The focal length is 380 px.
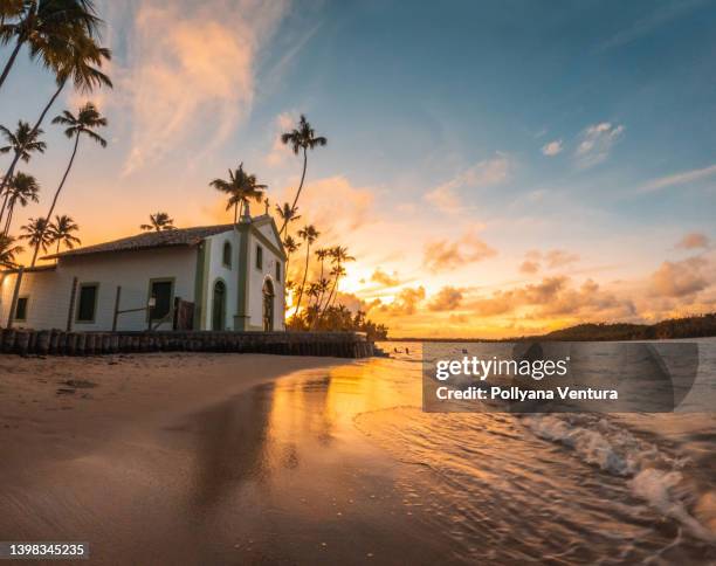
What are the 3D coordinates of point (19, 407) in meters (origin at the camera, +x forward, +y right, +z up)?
(3.76, -3.38, -1.24)

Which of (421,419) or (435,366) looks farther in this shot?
(435,366)

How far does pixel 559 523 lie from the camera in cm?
219

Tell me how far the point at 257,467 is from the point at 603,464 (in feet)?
10.5

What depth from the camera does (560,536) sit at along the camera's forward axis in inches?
79.9

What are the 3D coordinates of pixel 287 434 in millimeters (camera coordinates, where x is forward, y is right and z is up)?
(3545, -665, -1424)

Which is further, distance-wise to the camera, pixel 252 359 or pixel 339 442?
pixel 252 359

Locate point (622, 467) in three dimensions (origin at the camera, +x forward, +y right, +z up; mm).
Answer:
(3523, 2476, -1722)

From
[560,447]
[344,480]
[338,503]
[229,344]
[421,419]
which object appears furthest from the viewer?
[229,344]

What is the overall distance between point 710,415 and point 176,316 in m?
16.6

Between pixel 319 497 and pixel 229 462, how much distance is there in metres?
0.83

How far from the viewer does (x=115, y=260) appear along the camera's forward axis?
18797 millimetres

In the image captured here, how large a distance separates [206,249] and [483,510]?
17.4m

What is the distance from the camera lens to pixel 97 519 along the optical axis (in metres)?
1.74

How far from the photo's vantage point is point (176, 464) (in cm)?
253

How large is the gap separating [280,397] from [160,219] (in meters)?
49.8

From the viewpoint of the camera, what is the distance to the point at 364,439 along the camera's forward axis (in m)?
3.67

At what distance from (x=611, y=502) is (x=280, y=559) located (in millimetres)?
2395

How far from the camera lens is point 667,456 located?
12.9 ft

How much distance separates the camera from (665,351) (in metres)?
44.8

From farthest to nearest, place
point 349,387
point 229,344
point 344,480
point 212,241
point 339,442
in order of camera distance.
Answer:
point 212,241
point 229,344
point 349,387
point 339,442
point 344,480

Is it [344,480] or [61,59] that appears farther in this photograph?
[61,59]

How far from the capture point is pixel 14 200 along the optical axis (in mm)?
36750
